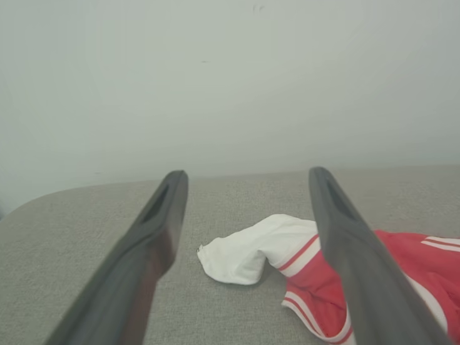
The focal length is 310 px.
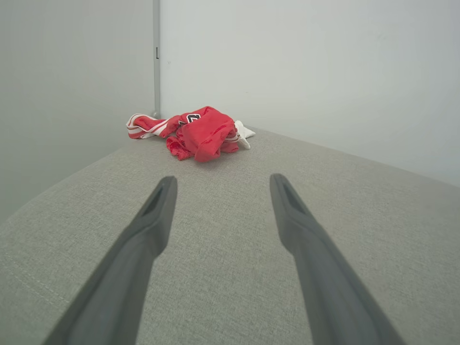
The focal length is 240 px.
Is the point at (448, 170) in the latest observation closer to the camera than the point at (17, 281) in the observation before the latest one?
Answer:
Nope.
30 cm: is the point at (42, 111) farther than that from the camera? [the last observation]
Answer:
Yep.
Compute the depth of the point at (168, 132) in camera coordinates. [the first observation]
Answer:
Roughly 66.4 cm.
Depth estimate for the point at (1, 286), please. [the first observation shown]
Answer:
Roughly 33.9 cm.
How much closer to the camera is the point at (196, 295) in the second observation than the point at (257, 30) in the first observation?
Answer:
34.2 cm.
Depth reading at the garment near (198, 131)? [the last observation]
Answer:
Roughly 35.4 cm.
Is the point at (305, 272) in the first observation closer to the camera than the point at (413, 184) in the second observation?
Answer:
Yep.
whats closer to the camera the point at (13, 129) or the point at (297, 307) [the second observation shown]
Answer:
The point at (297, 307).
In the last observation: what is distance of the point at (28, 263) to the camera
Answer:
Roughly 22.7 cm.
